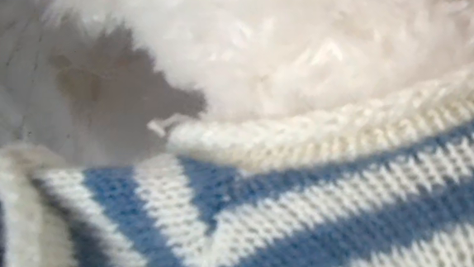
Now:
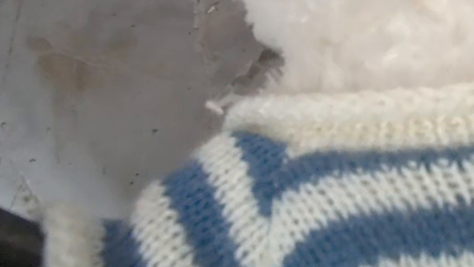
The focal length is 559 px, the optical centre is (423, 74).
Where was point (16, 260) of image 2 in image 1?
moved
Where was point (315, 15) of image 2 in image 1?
moved
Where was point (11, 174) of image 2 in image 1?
hidden
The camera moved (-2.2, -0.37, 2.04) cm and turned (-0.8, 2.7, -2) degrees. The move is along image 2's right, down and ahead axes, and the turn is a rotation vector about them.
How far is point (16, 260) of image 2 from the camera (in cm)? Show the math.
Match in image 1: it moved, so can't triangulate
Estimated depth: about 9.4 cm
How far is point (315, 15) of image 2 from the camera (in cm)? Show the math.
Match in image 1: it moved, so can't triangulate
Estimated depth: about 11.1 cm
